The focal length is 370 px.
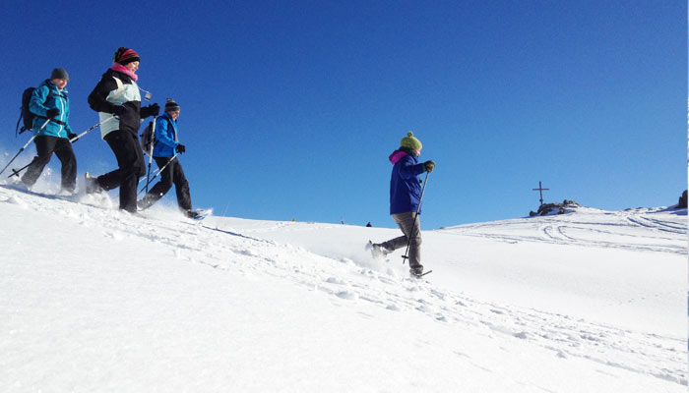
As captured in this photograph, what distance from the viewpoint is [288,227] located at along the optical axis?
9672 millimetres

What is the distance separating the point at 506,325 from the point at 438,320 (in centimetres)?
78

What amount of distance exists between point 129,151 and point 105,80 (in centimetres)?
91

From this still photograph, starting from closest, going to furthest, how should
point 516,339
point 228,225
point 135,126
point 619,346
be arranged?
1. point 516,339
2. point 619,346
3. point 135,126
4. point 228,225

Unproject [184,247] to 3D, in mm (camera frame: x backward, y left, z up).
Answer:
(-2643, 1141, -362)

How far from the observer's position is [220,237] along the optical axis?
3.99 metres

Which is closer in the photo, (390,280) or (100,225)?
(100,225)

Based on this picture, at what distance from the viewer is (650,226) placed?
18.6 m

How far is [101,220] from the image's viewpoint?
305 cm

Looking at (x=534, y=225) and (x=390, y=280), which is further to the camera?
(x=534, y=225)

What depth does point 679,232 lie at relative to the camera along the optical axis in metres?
16.5

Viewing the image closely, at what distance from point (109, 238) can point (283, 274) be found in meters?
1.07

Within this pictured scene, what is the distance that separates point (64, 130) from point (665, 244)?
54.1 ft

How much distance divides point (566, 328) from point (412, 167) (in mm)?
2994

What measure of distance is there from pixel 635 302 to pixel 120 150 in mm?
6759

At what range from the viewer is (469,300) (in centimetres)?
365

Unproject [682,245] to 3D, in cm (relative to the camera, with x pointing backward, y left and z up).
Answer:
(-1200, -1095, -158)

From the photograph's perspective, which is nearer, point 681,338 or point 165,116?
point 681,338

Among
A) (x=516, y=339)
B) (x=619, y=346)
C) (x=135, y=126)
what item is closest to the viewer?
(x=516, y=339)

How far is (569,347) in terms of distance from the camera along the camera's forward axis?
2.26 m

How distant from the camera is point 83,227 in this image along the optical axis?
7.81 feet

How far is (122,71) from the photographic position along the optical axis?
474 cm

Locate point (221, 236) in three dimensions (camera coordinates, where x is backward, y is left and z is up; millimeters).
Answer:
(-4133, 1367, -445)
